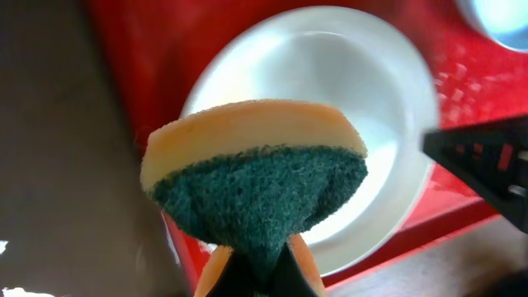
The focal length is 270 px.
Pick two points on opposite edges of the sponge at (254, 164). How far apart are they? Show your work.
Actual size: about 4.5 cm
Edges: (203, 111), (313, 226)
Size in the image = sqrt((313 - 203)^2 + (226 - 111)^2) = 159 px
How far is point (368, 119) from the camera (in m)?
0.20
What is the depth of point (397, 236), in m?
0.24
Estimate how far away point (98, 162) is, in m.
0.16
